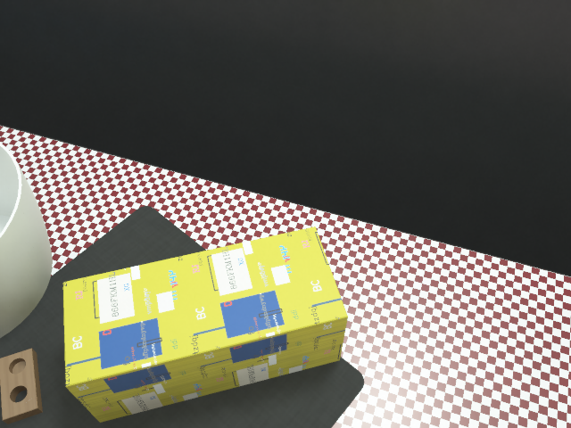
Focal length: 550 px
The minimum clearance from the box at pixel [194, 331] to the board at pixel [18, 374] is 5.3 cm.
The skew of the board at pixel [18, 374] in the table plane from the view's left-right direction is 70°.
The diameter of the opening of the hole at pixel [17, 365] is 1.6 cm.
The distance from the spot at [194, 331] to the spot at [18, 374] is 20.4 cm.
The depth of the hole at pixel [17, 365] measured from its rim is 0.8 cm.
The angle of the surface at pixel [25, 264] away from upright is 6°.
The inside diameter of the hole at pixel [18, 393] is 1.6 cm.
